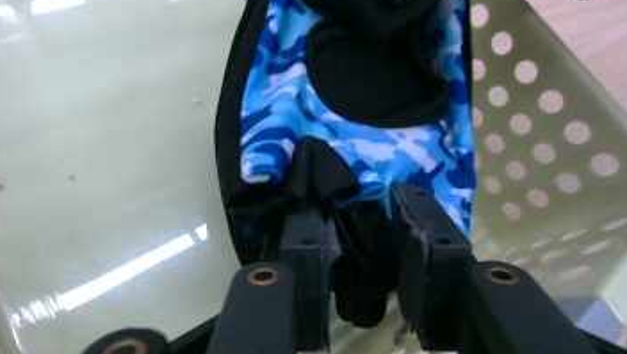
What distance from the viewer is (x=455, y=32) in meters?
0.118

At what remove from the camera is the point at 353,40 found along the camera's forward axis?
111 mm

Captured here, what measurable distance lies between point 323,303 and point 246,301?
0.018 meters

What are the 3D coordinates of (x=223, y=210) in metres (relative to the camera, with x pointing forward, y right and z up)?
(0.164, -0.038, -0.014)

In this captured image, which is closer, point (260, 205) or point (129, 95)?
point (260, 205)

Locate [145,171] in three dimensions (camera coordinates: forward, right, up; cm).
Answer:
(16.3, -7.0, 0.2)

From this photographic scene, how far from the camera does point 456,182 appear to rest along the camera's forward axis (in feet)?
0.327

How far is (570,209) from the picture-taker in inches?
6.02

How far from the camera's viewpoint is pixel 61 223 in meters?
0.146

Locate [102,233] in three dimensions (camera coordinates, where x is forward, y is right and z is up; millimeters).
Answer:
(148, -80, -22)

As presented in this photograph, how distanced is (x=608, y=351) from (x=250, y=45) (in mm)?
95

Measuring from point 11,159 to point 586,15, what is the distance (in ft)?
1.335

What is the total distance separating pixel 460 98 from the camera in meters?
0.120

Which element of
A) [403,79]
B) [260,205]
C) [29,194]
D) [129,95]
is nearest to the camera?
[260,205]

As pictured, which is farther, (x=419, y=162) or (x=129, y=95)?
(x=129, y=95)

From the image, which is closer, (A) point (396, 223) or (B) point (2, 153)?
(A) point (396, 223)

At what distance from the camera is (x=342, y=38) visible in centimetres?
10.9

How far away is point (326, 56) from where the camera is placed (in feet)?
0.345

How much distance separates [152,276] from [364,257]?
0.309ft

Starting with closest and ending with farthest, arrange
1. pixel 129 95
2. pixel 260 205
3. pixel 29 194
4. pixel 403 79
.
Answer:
1. pixel 260 205
2. pixel 403 79
3. pixel 29 194
4. pixel 129 95

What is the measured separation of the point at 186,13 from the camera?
0.672ft

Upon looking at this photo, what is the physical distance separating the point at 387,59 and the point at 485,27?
71 mm

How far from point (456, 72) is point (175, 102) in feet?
0.406
